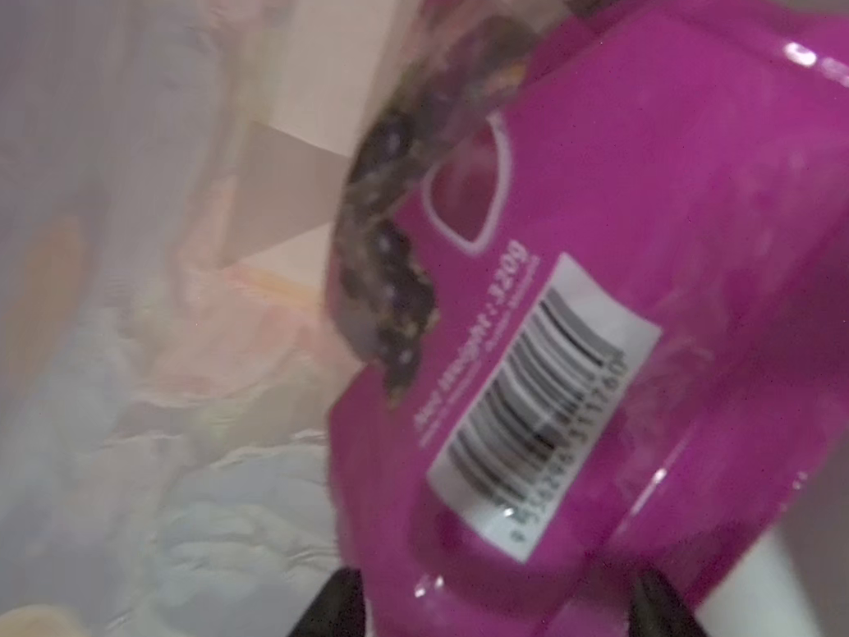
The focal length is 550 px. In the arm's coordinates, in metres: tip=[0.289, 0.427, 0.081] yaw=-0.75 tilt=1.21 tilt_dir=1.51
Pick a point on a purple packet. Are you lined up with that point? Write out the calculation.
Purple packet: at (583, 272)
Where the gripper would land if it went straight down: (743, 574)
Gap right in the picture ≈ 0.024 m (measured in the arm's xy plane; from this camera angle, the point appears left of the landing spot)
Gap up in the picture ≈ 0.049 m
Picture right, in the arm's axes = (cos(yaw), sin(yaw)) = (cos(-0.75), sin(-0.75)) = (0.732, -0.682)
Picture up, in the arm's axes = (-sin(yaw), cos(yaw)) = (0.682, 0.732)
Move = gap right × picture right + gap up × picture up = 0.024 × (0.732, -0.682) + 0.049 × (0.682, 0.732) = (0.051, 0.020) m
Target = tip + move = (0.289, 0.427) + (0.051, 0.020) = (0.340, 0.447) m
Distance to move = √(0.051² + 0.020²) = 0.055 m
Lined up (within 0.02 m)? 0.055 ≥ 0.02, so no
